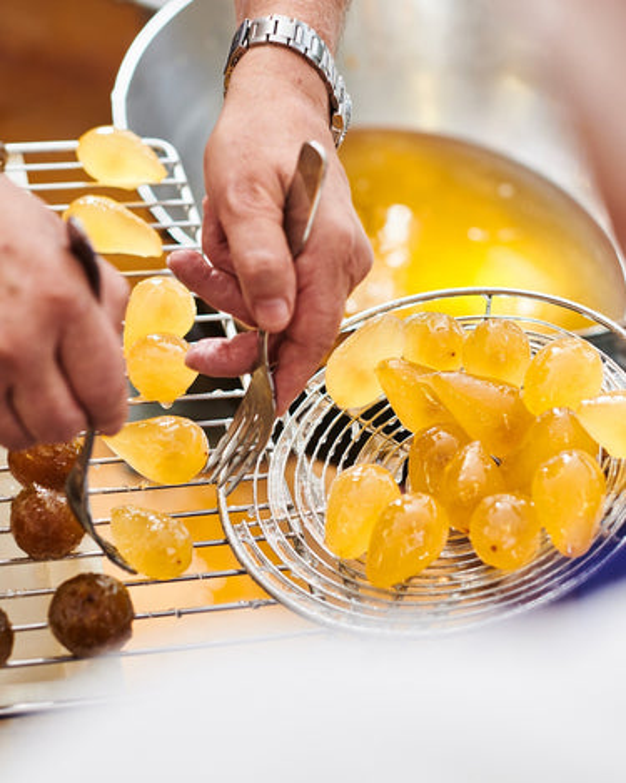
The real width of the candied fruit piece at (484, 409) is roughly 3 centimeters.
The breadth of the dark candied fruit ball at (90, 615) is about 4 centimeters.
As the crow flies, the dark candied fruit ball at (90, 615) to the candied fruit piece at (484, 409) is 20 centimeters.
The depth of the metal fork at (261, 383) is 61 centimeters.
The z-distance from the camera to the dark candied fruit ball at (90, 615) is 56 centimeters.
